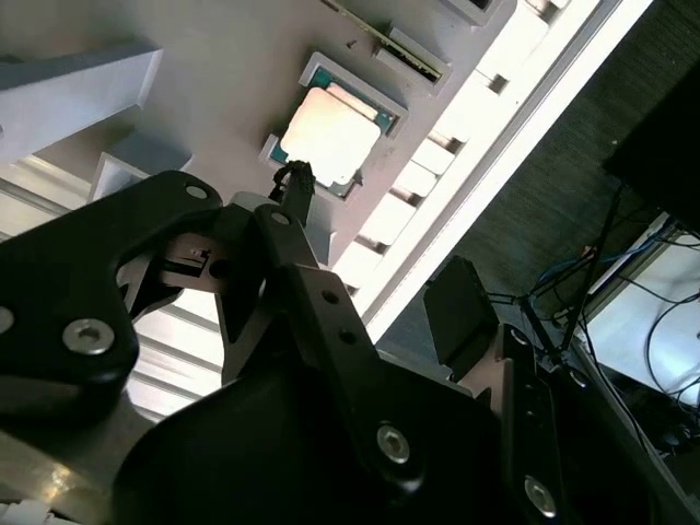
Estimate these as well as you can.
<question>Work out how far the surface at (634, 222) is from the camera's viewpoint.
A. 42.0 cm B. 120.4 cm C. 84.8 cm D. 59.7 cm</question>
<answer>B.</answer>
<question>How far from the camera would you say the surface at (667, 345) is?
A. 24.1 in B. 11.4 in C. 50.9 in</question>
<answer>C.</answer>
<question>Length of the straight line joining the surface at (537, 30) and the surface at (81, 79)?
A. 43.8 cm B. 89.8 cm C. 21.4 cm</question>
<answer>C.</answer>
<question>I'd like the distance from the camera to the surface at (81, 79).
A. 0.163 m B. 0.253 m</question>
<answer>A.</answer>
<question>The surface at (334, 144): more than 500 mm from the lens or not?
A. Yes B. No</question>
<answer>B.</answer>
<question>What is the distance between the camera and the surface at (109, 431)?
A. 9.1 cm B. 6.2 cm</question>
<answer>B.</answer>
